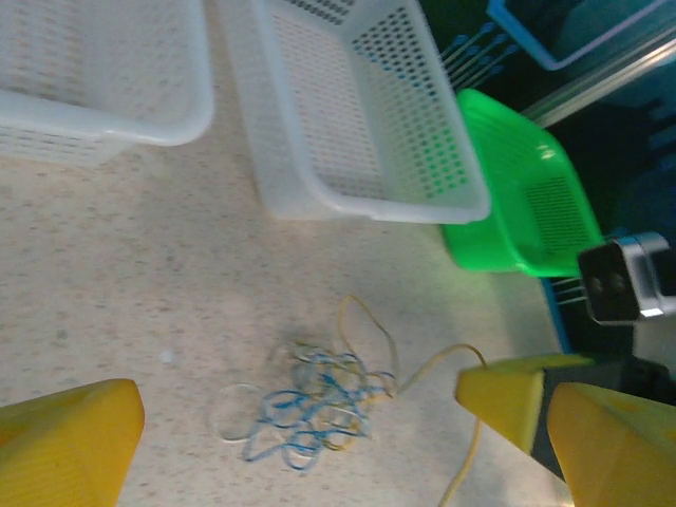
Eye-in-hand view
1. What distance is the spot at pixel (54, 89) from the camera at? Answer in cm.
Its depth is about 28.5 centimeters.
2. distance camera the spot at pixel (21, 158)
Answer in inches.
Looks like 10.3 inches.
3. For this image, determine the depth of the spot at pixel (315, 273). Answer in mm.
I'd say 390 millimeters.
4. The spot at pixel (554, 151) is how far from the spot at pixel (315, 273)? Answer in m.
It comes to 0.570 meters.
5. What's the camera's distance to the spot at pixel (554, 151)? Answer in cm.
Around 73.2 centimeters.
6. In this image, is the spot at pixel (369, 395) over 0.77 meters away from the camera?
No
